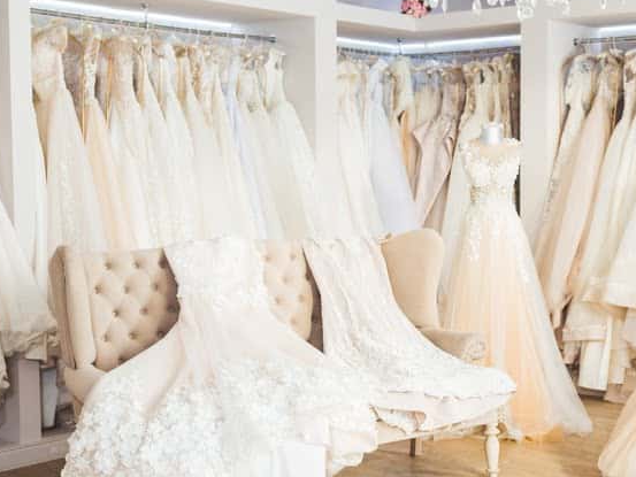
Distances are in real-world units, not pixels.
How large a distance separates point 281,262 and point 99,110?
50.9 inches

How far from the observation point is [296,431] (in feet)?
12.9

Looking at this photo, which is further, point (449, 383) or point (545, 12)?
point (545, 12)

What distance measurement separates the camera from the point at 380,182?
7065 millimetres

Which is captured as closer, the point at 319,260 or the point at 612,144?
the point at 319,260

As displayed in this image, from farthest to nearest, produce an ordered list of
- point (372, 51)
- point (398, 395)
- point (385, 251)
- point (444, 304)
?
1. point (372, 51)
2. point (444, 304)
3. point (385, 251)
4. point (398, 395)

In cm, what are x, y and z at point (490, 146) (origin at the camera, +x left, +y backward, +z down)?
(-80, -564, -43)

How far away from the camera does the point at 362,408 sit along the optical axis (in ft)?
13.5

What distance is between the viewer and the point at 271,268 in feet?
15.8

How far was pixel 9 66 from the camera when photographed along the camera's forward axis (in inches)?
200

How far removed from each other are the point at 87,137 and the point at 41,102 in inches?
9.8

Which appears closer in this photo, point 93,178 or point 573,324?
point 93,178

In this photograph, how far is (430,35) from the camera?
741 centimetres

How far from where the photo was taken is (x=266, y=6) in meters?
6.23

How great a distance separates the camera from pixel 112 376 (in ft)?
13.3

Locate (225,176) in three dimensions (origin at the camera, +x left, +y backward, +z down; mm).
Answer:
(446, -5967, -302)

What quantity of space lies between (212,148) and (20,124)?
1103 mm

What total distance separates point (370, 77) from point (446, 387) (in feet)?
10.2

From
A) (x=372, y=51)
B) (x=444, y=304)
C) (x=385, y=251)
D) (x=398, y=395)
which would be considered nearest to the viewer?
(x=398, y=395)

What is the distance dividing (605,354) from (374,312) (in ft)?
6.75

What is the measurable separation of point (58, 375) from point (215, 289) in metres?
1.30

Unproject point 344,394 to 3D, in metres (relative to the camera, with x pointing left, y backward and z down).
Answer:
(-0.09, -4.09, 0.52)

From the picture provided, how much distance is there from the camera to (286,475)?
155 inches
